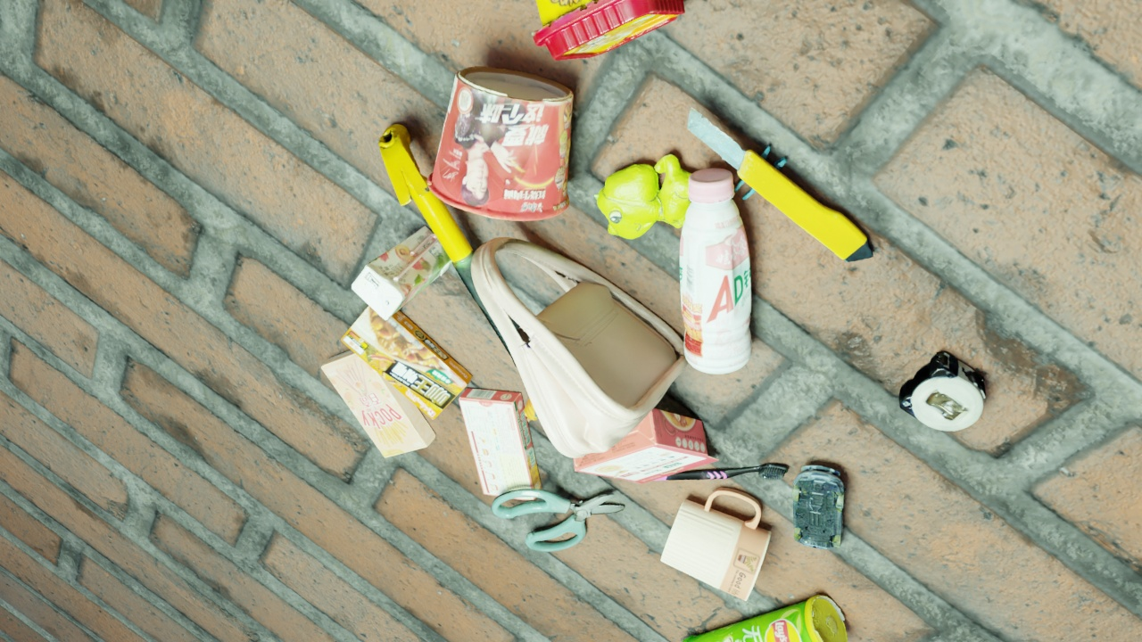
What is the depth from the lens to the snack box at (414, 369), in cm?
101.1
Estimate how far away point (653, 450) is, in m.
0.892
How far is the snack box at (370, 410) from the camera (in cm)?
108.2
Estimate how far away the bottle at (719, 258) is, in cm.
78.0
